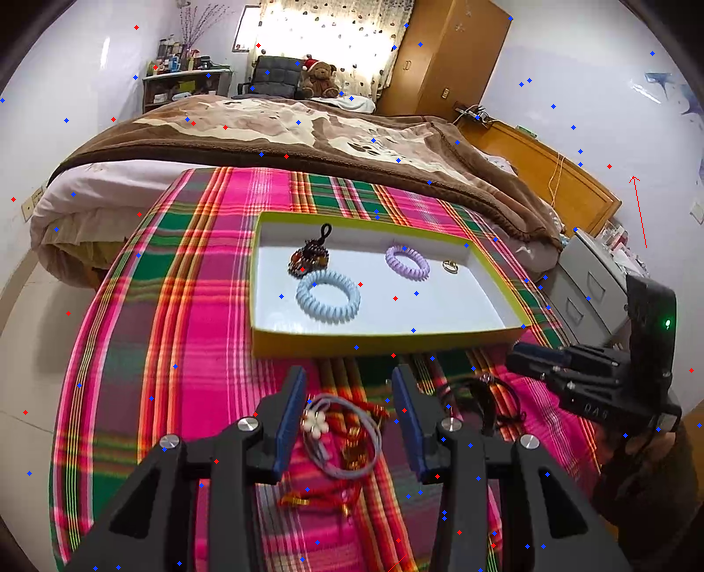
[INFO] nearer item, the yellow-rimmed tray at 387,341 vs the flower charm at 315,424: flower charm
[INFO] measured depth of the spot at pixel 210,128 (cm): 62
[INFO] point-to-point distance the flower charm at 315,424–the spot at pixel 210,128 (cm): 87
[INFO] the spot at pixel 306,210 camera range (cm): 34
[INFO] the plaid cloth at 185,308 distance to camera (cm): 19
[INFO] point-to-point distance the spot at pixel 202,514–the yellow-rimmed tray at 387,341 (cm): 17
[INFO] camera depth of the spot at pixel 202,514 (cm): 10
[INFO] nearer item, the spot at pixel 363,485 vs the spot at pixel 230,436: spot at pixel 230,436
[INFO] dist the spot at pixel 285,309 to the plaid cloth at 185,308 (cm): 8
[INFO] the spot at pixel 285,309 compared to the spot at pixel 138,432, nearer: spot at pixel 138,432
